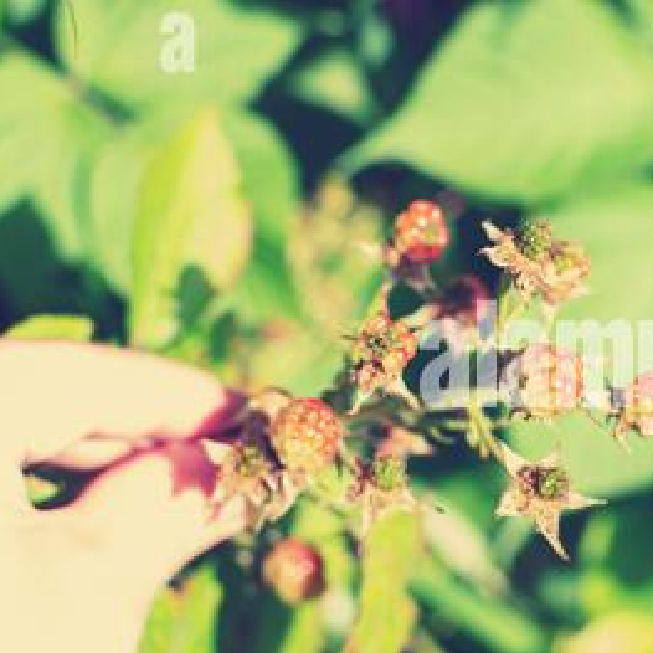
**Question:** the unripe blackberry @ (306, 435), width
Measure in mm. Digits only.
**Answer:** 11

**Question:** The green leaf @ (651, 304) to the calyx on berry @ (542, 497), how far? Measure in mm. Digits only.
**Answer:** 122

